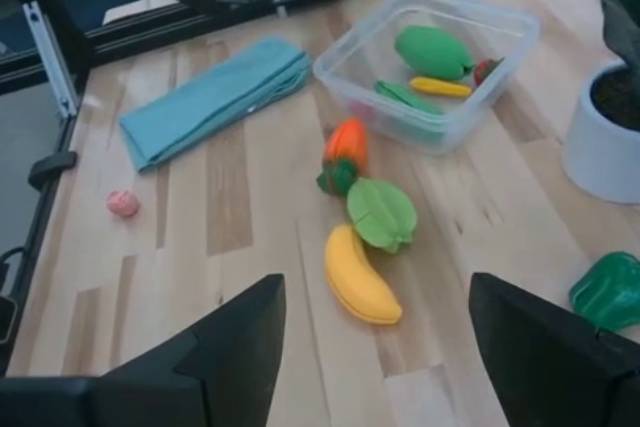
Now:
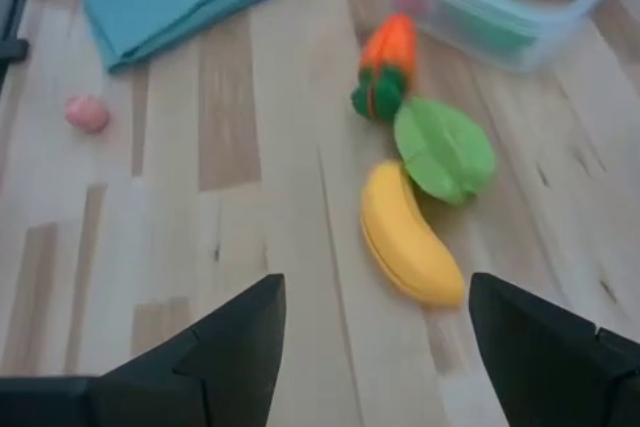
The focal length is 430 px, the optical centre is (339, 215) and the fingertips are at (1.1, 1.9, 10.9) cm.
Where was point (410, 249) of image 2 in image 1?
[360, 286]
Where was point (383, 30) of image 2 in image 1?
[339, 132]
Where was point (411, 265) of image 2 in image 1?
[362, 298]
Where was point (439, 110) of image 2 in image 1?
[377, 185]
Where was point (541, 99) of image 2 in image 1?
[458, 172]
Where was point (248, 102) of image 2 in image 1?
[243, 188]
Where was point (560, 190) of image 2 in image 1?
[470, 236]
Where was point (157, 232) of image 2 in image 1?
[175, 288]
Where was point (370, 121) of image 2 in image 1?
[331, 197]
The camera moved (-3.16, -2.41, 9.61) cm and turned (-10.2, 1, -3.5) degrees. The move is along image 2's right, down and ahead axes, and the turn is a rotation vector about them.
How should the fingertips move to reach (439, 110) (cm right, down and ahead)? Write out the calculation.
Same point in image 1: (377, 185)
Lens distortion: small
Corrected for the turn = (377, 185) rotated by (10.2, -1, 3.5) degrees = (375, 109)
Shift in x = 375 - 439 = -64 px
Pixels from centre = 375 - 339 = 36 px
Depth = (focal length * move right - pixels from centre * move ahead) / shift = (430 * (-3.16) - 36 * 9.61) / (-64) = (-1358.8 - 345.96) / (-64) = -1704.76 / (-64) = 26.6 cm
Right of the camera = (x - centre x) * depth / focal length = (439 - 339) * 26.6 / 430 = 6.2 cm
Down from the camera = (y - centre y) * depth / focal length = (110 - 215) * 26.6 / 430 = -6.5 cm
From the fingertips = (right, down, depth) - fingertips = (6.2, -6.5, 26.6) - (1.1, 1.9, 10.9) = (5.1, -8.4, 15.7) cm
If I closed now, would that point be between the fingertips? no
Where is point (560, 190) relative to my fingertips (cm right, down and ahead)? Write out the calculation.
Same point in image 1: (470, 236)
Lens distortion: small
Corrected for the turn = (470, 236) rotated by (10.2, -1, 3.5) degrees = (463, 167)
Shift in x = 463 - 560 = -97 px
Pixels from centre = 463 - 339 = 124 px
Depth = (focal length * move right - pixels from centre * move ahead) / shift = (430 * (-3.16) - 124 * 9.61) / (-97) = (-1358.8 - 1191.64) / (-97) = -2550.44 / (-97) = 26.3 cm
Right of the camera = (x - centre x) * depth / focal length = (560 - 339) * 26.3 / 430 = 13.5 cm
Down from the camera = (y - centre y) * depth / focal length = (190 - 215) * 26.3 / 430 = -1.5 cm
From the fingertips = (right, down, depth) - fingertips = (13.5, -1.5, 26.3) - (1.1, 1.9, 10.9) = (12.4, -3.4, 15.4) cm
If I closed now, would that point be between the fingertips? no
